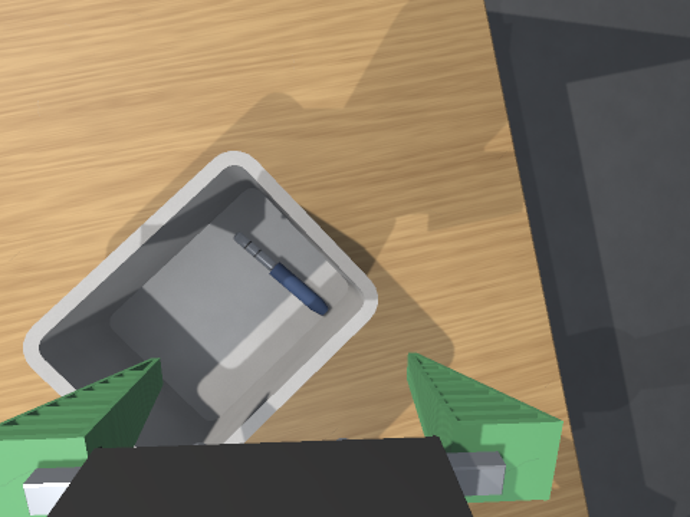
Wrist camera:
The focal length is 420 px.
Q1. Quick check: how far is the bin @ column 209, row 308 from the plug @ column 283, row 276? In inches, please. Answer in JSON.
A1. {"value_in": 2.0}

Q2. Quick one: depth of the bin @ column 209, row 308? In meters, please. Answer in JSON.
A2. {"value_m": 0.254}

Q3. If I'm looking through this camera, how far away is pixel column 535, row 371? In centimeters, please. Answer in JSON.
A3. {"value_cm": 27.9}

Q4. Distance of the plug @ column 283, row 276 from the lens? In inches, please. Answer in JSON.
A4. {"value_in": 9.8}

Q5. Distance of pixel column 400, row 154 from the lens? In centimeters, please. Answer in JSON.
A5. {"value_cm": 26.8}

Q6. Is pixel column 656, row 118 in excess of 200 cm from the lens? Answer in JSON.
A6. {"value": false}

